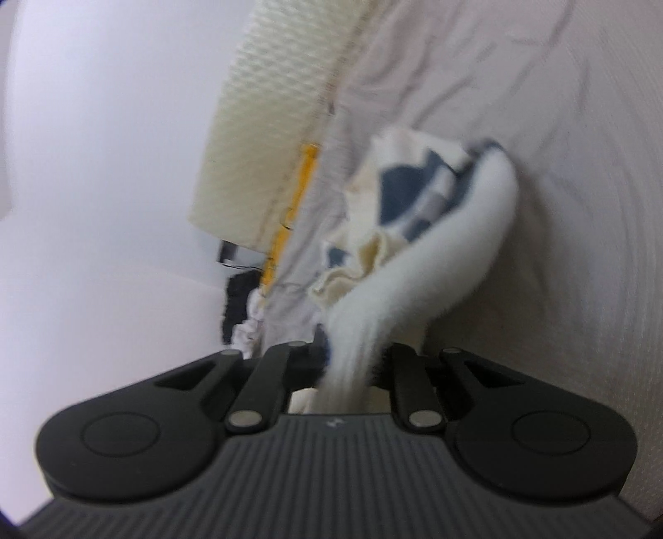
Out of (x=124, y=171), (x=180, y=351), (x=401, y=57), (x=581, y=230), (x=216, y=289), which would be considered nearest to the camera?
(x=581, y=230)

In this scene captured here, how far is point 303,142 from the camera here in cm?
107.2

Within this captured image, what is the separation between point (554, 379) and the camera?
185mm

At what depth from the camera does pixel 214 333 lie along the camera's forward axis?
4.984ft

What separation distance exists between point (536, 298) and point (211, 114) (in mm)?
1226

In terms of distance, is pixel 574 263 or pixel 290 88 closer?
pixel 574 263

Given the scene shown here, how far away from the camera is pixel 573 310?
189 millimetres

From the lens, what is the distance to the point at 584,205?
0.20 meters

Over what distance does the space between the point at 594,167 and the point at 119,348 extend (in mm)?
1823

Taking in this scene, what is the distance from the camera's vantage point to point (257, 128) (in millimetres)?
1044

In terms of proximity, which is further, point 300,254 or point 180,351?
point 180,351

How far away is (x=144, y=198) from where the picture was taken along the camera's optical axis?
4.172 feet

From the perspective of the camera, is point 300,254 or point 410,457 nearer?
point 410,457

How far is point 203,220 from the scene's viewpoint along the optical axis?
1.31 metres

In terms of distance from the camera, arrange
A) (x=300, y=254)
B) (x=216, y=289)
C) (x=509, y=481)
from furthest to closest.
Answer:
(x=216, y=289) > (x=300, y=254) > (x=509, y=481)

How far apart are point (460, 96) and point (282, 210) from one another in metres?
0.93

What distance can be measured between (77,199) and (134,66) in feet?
2.73

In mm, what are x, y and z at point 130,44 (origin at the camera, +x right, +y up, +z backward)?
(-844, 863, -793)

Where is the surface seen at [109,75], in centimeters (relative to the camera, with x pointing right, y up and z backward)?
(-98.2, 77.9, -85.7)

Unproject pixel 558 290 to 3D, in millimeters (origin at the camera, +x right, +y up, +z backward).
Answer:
(183, -27, -209)

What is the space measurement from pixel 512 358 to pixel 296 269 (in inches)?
29.80

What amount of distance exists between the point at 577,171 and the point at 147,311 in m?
1.77

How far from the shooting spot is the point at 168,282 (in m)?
1.58
